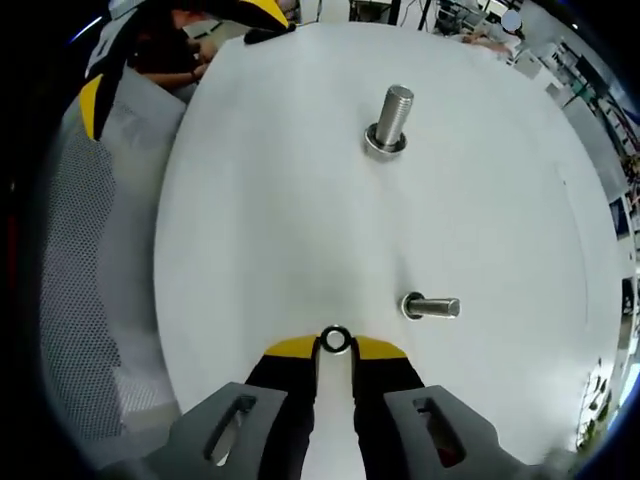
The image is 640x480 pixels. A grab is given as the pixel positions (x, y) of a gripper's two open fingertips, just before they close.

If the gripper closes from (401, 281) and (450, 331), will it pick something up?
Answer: Yes

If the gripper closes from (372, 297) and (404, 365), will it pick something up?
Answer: No

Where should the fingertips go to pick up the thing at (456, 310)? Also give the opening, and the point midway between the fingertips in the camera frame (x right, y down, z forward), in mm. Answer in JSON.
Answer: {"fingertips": [[412, 326], [441, 285]], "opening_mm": 31, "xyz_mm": [58, 36, 112]}

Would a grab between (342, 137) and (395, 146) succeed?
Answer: No

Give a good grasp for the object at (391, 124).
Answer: [[366, 99], [416, 149]]

